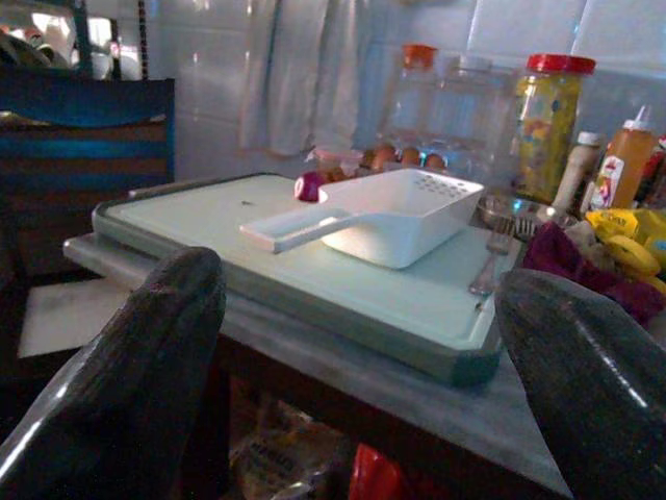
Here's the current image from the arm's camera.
**What's the distance from my viewpoint to the green tray at (312,271)? Roughly is fine.**
343 mm.

**Which one is less deep in the scene, the spot at pixel (410,244) or the spot at pixel (48,169)?**
The spot at pixel (410,244), I think.

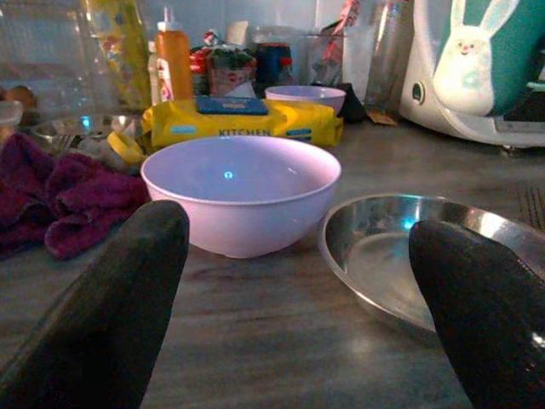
**What's the distance from my viewpoint to the bowl at (240,190)? Roughly is fine.**
295 mm.

**Which one is less deep in the scene, the spot at pixel (430,212) or the spot at pixel (423,295)?**
The spot at pixel (423,295), I think.

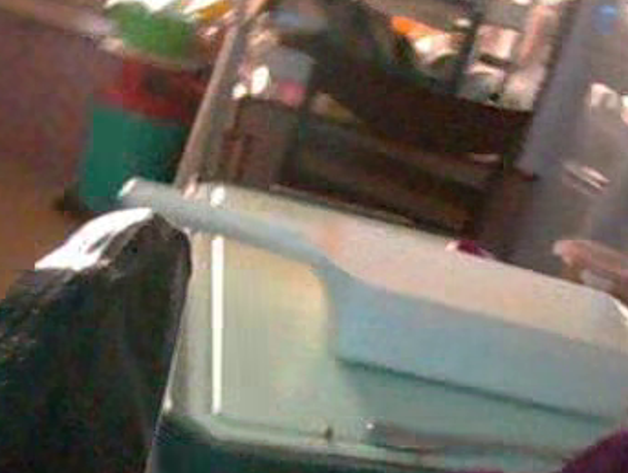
**What's the distance from my viewpoint to the spot at pixel (594,429)? Roughly is fine.**
410 mm.

**Which one is less deep in the scene, the spot at pixel (43,329) or the spot at pixel (328,363)?**
The spot at pixel (43,329), I think.

